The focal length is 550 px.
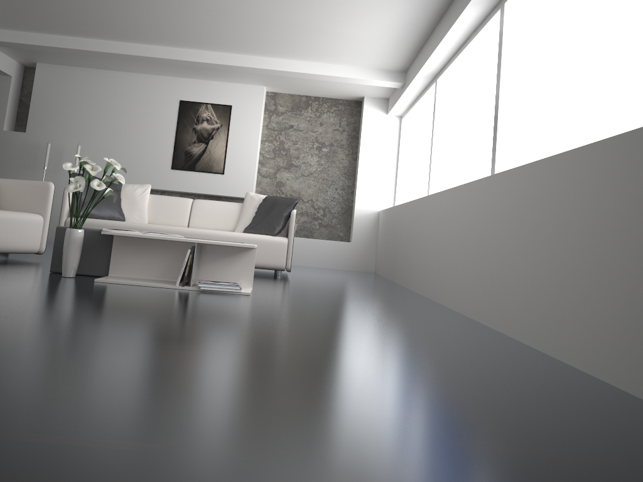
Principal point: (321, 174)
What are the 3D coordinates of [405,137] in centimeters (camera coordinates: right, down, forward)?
(121, -54, 791)

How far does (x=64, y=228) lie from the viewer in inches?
149

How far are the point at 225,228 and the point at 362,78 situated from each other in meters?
2.44

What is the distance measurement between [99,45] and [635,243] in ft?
20.6

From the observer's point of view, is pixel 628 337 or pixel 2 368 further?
pixel 628 337

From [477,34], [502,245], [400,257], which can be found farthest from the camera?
[400,257]

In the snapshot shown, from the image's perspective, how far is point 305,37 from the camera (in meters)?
5.89

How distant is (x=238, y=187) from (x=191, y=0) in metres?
3.16

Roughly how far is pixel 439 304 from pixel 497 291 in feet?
3.68

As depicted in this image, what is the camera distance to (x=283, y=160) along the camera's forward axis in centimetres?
815

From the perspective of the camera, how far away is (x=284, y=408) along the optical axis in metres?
1.28

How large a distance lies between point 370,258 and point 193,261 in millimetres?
4527

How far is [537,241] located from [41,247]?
3894 mm

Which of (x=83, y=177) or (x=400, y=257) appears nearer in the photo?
(x=83, y=177)

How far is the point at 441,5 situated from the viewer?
4.79 metres

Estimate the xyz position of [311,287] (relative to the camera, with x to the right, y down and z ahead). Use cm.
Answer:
(-8, 91, 447)

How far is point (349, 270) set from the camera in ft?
25.4

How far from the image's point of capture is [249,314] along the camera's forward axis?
2709mm

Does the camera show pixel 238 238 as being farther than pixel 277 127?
No

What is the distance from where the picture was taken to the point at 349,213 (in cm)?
810

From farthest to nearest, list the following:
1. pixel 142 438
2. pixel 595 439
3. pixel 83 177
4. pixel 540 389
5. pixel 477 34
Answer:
1. pixel 477 34
2. pixel 83 177
3. pixel 540 389
4. pixel 595 439
5. pixel 142 438

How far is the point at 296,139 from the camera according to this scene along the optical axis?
8.19m

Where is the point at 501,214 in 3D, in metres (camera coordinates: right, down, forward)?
(1.00, 0.22, 3.07)
